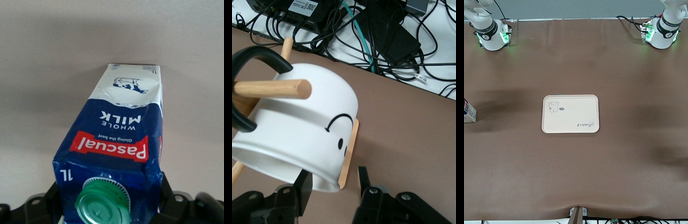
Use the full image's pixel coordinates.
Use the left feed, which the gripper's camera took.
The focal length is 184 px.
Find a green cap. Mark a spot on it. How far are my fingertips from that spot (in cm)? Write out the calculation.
Where the fingertips would meet: pixel (112, 177), depth: about 16.4 cm
Green cap: pixel (102, 202), depth: about 10.6 cm
Ahead = object depth - fingertip depth = 10.6 - 16.4 = -5.8 cm
Right of the fingertips: about -0.2 cm
Down from the fingertips: about -0.7 cm
Straight-line distance = sqrt(ahead^2 + right^2 + down^2) = sqrt((-5.8)^2 + (-0.2)^2 + (-0.7)^2) = 5.8 cm
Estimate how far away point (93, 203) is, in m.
0.108
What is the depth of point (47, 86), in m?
0.291
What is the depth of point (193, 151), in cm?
34.1
